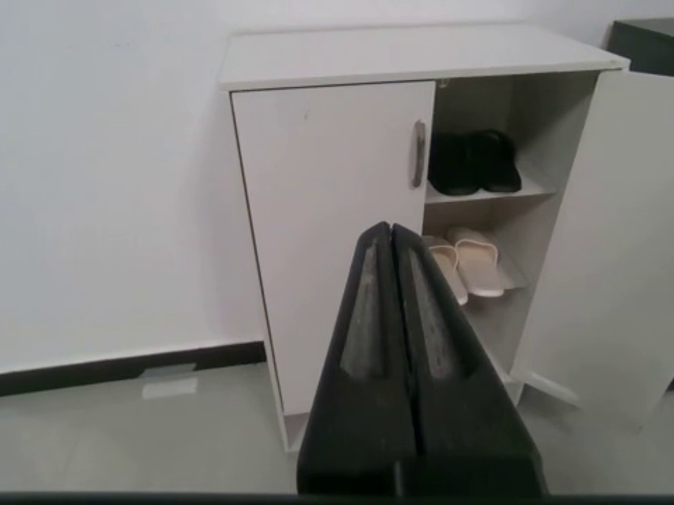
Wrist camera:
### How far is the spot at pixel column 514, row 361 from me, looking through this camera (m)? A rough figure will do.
Its depth is about 0.88 m.

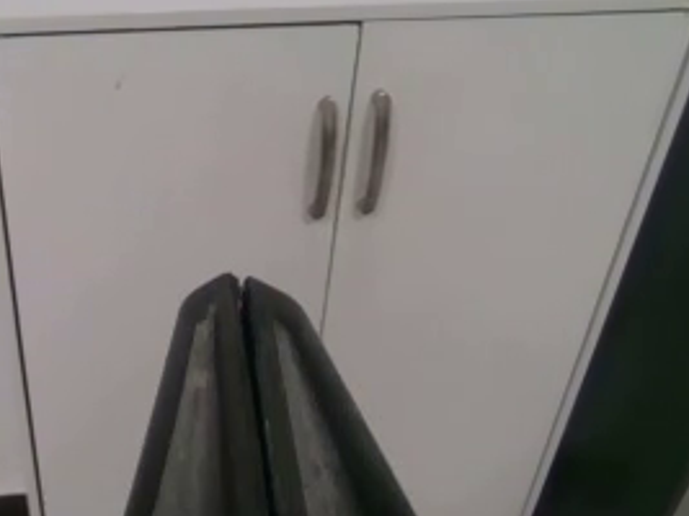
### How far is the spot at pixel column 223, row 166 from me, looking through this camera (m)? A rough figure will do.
Its depth is about 0.59 m.

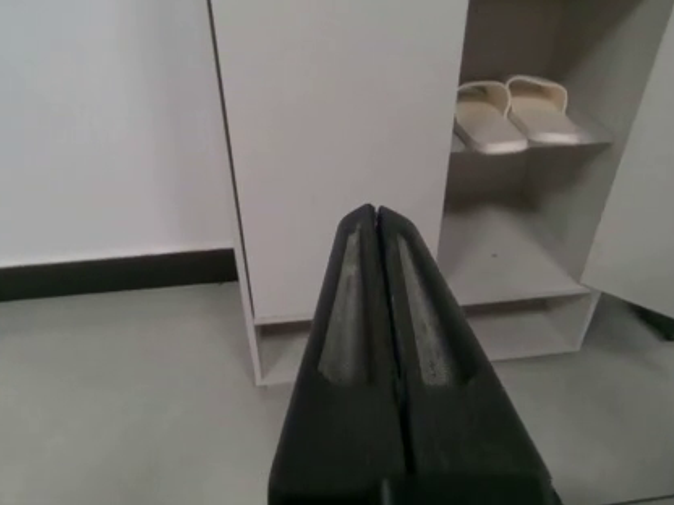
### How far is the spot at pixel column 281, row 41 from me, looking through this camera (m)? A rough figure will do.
Its depth is about 0.49 m.

